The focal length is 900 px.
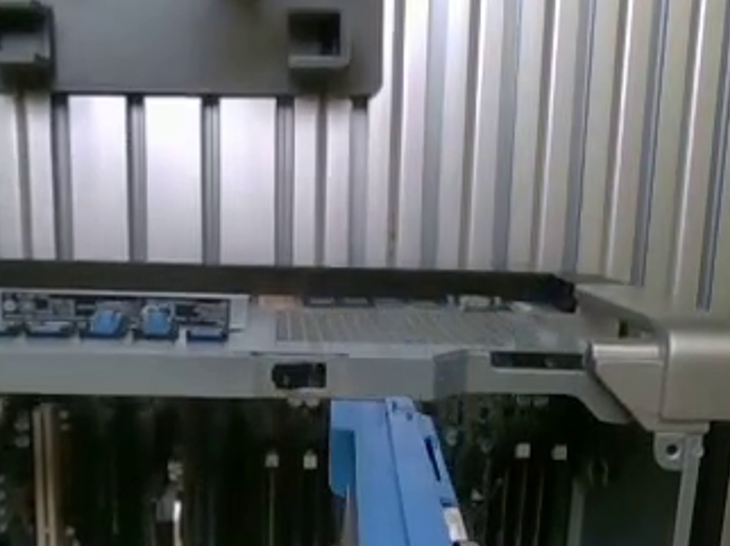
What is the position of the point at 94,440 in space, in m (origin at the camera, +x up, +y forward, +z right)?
(-0.091, 0.474, -0.147)

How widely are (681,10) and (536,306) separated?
0.595 ft

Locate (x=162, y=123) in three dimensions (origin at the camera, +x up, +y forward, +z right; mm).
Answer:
(77, 476, -106)

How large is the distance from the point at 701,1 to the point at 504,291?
0.620 feet

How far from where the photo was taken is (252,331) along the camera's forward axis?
367 mm

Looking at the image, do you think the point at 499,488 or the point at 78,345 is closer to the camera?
the point at 78,345

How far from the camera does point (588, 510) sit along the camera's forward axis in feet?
1.60

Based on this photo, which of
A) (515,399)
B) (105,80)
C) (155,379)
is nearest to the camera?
(155,379)

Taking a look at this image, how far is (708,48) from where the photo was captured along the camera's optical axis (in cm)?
50.6

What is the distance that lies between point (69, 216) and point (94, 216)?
0.01m

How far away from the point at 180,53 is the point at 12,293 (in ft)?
0.49

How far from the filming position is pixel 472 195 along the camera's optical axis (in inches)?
19.58

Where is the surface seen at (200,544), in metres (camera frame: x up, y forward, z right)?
(-0.150, 0.481, -0.091)

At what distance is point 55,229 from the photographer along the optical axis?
474 mm

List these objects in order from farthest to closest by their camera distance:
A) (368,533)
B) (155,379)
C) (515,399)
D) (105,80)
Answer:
(515,399), (105,80), (155,379), (368,533)

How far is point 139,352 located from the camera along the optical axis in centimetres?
32.0

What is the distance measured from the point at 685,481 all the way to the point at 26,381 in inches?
10.06

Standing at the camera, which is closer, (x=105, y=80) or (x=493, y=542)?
(x=105, y=80)

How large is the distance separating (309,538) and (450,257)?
0.17 m

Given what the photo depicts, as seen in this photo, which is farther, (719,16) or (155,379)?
(719,16)

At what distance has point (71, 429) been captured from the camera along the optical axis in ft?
1.54

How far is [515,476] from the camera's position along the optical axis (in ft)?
1.64

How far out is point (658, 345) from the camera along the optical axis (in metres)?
0.35
